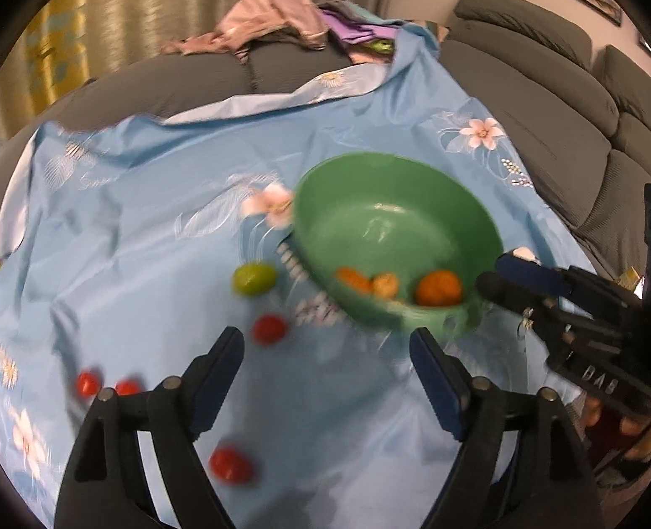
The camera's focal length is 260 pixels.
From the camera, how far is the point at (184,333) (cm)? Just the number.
20.9
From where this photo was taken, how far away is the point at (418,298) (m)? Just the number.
0.232
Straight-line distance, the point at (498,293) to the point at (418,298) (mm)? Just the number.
111
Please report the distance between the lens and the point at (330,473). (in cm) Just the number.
13.1
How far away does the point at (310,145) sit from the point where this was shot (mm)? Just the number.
412
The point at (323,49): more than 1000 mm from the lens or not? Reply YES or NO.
NO.
